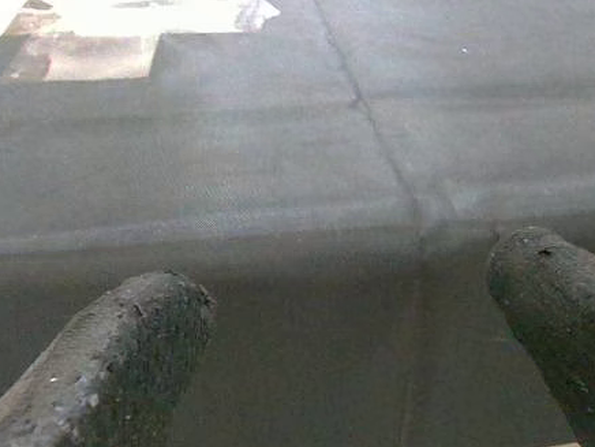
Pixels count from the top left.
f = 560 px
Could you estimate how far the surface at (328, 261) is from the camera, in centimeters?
Around 16 cm.
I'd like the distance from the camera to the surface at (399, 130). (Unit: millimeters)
204 mm, roughly.
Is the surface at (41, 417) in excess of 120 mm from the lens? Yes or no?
No.
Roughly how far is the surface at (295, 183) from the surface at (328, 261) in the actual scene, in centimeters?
Around 3 cm.
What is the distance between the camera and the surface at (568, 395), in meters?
Depth: 0.08 m.
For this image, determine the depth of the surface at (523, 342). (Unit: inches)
Estimated at 4 in.
